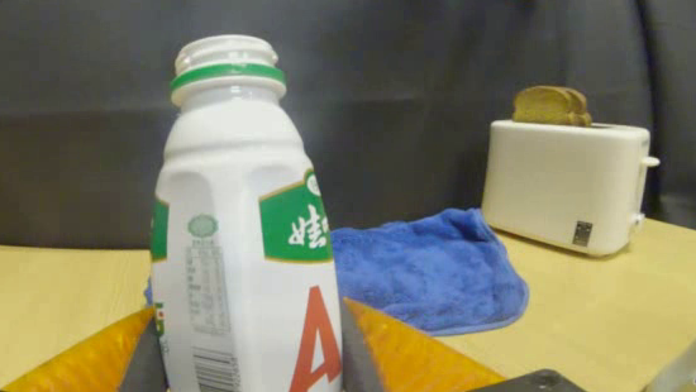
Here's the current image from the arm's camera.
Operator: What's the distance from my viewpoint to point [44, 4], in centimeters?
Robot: The camera is 29.2 cm from point [44, 4].
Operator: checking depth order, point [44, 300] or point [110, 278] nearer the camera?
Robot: Point [44, 300] is nearer the lens.
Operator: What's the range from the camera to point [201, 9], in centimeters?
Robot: It's 36.9 cm away.
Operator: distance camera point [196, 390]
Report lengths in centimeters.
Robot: Roughly 10.3 cm from the viewpoint.
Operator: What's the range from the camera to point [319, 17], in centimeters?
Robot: 42.9 cm.
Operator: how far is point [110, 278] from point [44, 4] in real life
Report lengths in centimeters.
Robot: Straight line: 34.2 cm.
